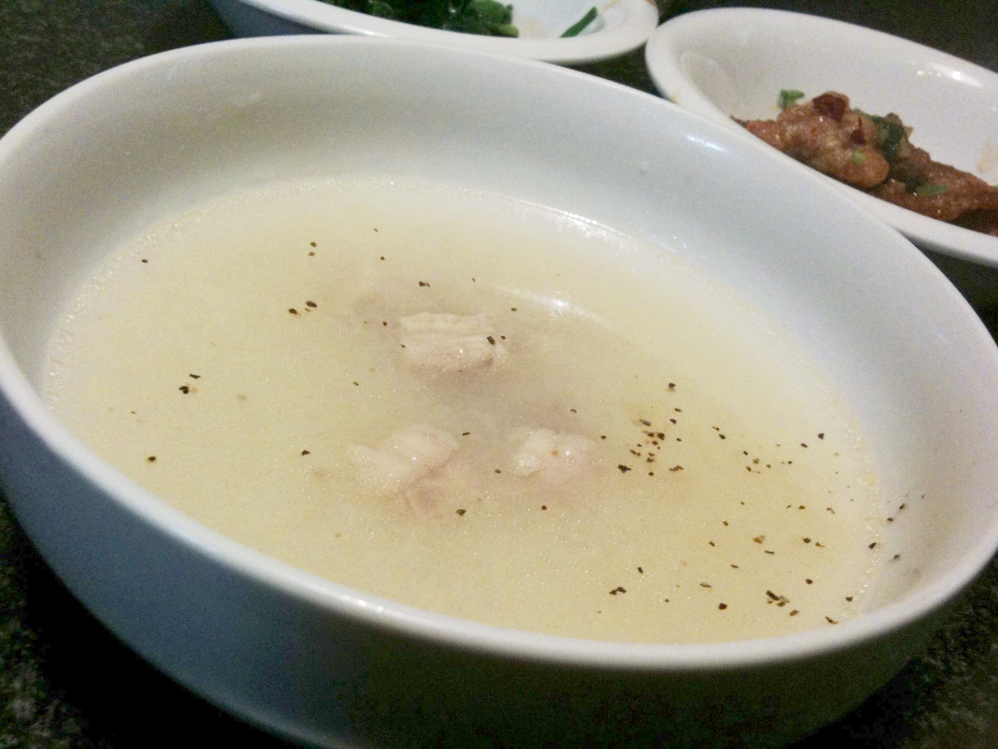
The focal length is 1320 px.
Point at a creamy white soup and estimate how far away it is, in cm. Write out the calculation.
Position in the image: (475, 413)
Opposite edges: (68, 312), (882, 515)
Size in the image = sqrt((882 - 68)**2 + (515 - 312)**2) = 839 px
Real size ~ 13.0 cm
Depth = focal length * real size / size in the image = 1320 * 13.0 / 839 = 20.5 cm
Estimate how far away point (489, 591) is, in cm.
17.9
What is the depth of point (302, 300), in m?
0.219
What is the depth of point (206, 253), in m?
0.221
